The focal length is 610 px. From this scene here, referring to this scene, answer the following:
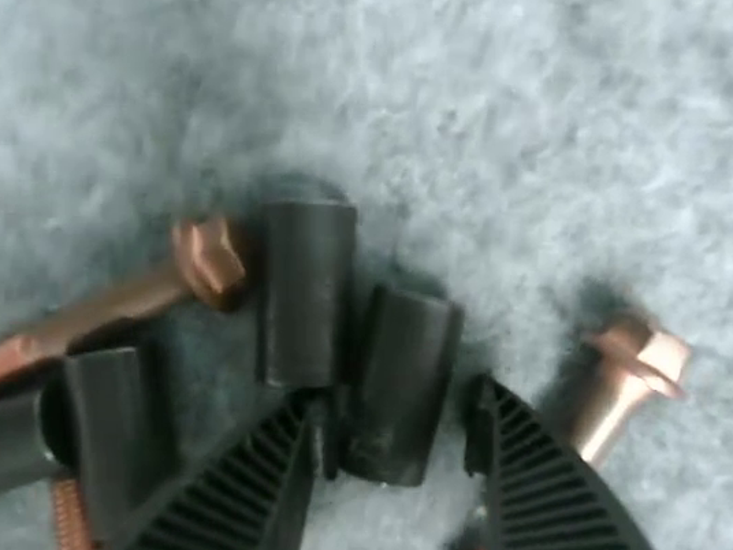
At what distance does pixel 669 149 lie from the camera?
117 mm

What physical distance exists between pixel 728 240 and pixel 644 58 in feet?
0.125

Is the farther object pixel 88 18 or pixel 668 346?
pixel 88 18

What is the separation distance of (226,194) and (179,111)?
0.063 feet

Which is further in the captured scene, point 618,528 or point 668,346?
point 668,346

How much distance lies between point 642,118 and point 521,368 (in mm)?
53

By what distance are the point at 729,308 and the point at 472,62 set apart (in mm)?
68

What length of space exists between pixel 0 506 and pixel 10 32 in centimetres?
9.7

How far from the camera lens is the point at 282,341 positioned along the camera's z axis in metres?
0.109

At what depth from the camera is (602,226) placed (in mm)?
118

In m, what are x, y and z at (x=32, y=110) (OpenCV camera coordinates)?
(-0.067, -0.033, 0.127)

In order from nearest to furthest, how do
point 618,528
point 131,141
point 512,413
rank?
point 618,528
point 512,413
point 131,141

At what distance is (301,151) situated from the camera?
0.123 metres

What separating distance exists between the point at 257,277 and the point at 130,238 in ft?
0.092

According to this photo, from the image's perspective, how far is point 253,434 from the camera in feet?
0.340

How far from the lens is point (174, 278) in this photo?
0.115 meters

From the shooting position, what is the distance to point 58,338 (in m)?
0.120

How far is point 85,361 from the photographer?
115 millimetres

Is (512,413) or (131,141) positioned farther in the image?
(131,141)

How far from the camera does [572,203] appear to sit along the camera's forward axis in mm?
118

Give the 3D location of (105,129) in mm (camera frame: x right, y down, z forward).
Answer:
(-52, -29, 126)

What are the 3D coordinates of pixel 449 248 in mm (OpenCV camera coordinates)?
(16, -5, 120)

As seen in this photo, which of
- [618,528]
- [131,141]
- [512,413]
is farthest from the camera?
[131,141]
